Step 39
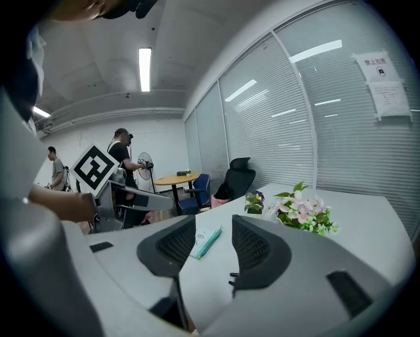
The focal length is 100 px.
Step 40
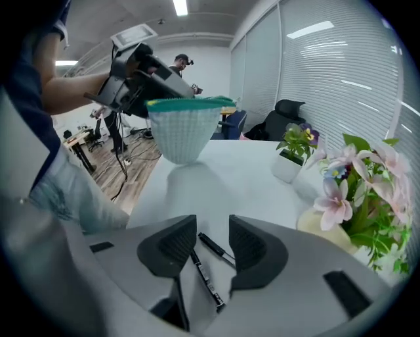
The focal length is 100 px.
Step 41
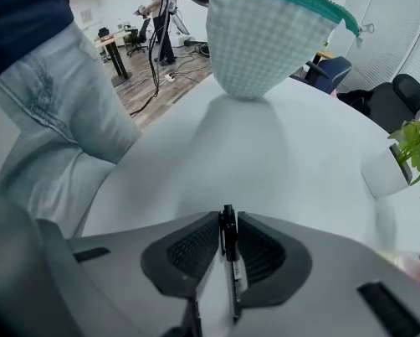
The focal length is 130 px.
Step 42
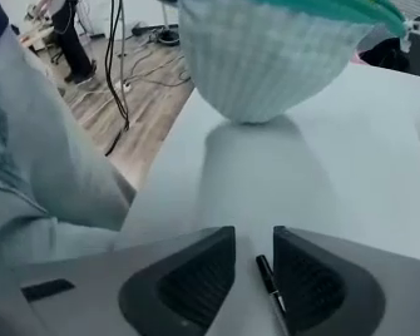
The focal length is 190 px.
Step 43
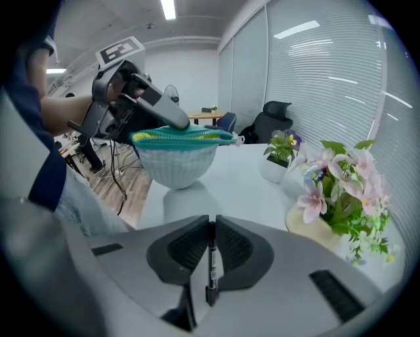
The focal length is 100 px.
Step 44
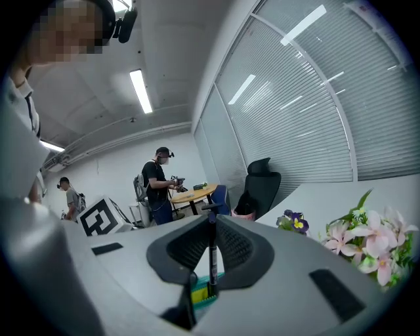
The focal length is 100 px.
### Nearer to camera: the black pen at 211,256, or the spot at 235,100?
black pen at 211,256

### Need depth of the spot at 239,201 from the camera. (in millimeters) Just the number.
913

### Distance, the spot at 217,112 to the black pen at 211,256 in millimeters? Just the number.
1798

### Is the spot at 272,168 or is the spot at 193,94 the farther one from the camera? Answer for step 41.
spot at 193,94

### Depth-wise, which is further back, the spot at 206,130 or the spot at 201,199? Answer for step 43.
spot at 201,199

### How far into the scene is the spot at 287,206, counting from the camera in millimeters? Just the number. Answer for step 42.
159

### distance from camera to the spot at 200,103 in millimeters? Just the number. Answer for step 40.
136

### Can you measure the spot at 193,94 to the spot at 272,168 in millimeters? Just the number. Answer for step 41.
188

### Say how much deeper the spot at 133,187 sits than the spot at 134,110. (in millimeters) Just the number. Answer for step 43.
1099

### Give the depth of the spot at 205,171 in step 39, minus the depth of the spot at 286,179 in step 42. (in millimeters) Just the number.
2114

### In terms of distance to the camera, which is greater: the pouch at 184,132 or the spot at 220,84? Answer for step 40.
spot at 220,84

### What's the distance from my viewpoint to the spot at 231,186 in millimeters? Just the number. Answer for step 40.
227

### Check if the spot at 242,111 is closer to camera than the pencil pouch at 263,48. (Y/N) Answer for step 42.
N

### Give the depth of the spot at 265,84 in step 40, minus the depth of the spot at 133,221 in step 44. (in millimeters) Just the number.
-1473

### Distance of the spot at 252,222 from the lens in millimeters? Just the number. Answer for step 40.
82

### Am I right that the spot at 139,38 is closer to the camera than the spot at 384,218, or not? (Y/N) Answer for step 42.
N

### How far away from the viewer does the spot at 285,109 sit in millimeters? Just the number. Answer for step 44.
626

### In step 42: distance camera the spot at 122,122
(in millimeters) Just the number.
1471

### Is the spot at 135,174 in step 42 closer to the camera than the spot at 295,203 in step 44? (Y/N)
N

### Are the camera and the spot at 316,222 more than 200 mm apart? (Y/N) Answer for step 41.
N

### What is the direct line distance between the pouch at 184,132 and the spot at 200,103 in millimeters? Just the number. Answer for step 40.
55

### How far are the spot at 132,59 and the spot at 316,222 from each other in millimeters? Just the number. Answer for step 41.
3845

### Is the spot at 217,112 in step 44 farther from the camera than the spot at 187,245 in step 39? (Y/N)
Y

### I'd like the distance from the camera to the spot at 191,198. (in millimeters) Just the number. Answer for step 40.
196

